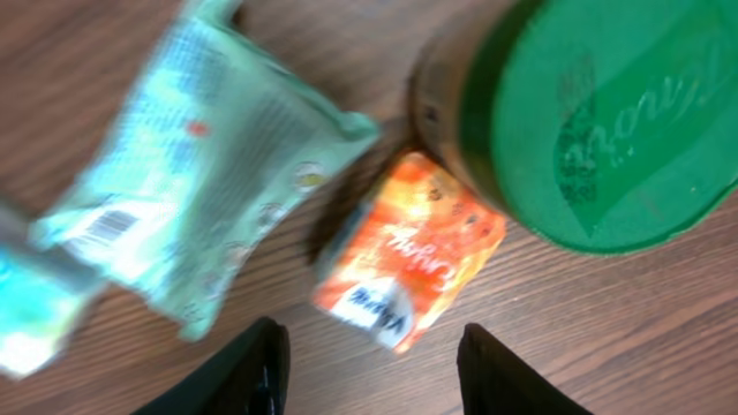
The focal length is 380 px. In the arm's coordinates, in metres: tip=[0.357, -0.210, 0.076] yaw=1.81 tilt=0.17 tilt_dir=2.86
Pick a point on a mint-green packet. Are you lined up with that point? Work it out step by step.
Mint-green packet: pixel (228, 140)
Spot straight below the gripper: (356, 250)
Error right in the picture ≈ -0.044 m
Error up in the picture ≈ 0.044 m
Picture right, in the arm's axes = (cos(yaw), sin(yaw)) = (cos(1.81), sin(1.81)) = (-0.237, 0.972)
Picture up, in the arm's axes = (-sin(yaw), cos(yaw)) = (-0.972, -0.237)
Move = error right × picture right + error up × picture up = -0.044 × (-0.237, 0.972) + 0.044 × (-0.972, -0.237) = (-0.032, -0.053) m
Goal = tip + move = (0.357, -0.210) + (-0.032, -0.053) = (0.325, -0.263) m
Length of the move = √((-0.032)² + (-0.053)²) = 0.062 m
Lined up (within 0.02 m)? 0.062 ≥ 0.02, so no
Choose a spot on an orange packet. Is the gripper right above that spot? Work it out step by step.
Orange packet: pixel (416, 242)
Spot straight below the gripper: (356, 250)
Error right in the picture ≈ 0.024 m
Error up in the picture ≈ 0.003 m
Picture right, in the arm's axes = (cos(yaw), sin(yaw)) = (cos(1.81), sin(1.81)) = (-0.237, 0.972)
Picture up, in the arm's axes = (-sin(yaw), cos(yaw)) = (-0.972, -0.237)
Move = error right × picture right + error up × picture up = 0.024 × (-0.237, 0.972) + 0.003 × (-0.972, -0.237) = (-0.009, 0.023) m
Goal = tip + move = (0.357, -0.210) + (-0.009, 0.023) = (0.348, -0.187) m
Length of the move = √((-0.009)² + 0.023²) = 0.025 m
Lined up (within 0.02 m)? 0.025 ≥ 0.02, so no
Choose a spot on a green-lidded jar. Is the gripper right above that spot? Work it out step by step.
Green-lidded jar: pixel (574, 105)
Spot straight below the gripper: (356, 250)
Error right in the picture ≈ 0.043 m
Error up in the picture ≈ 0.058 m
Picture right, in the arm's axes = (cos(yaw), sin(yaw)) = (cos(1.81), sin(1.81)) = (-0.237, 0.972)
Picture up, in the arm's axes = (-sin(yaw), cos(yaw)) = (-0.972, -0.237)
Move = error right × picture right + error up × picture up = 0.043 × (-0.237, 0.972) + 0.058 × (-0.972, -0.237) = (-0.067, 0.028) m
Goal = tip + move = (0.357, -0.210) + (-0.067, 0.028) = (0.290, -0.182) m
Length of the move = √((-0.067)² + 0.028²) = 0.073 m
Lined up (within 0.02 m)? 0.073 ≥ 0.02, so no
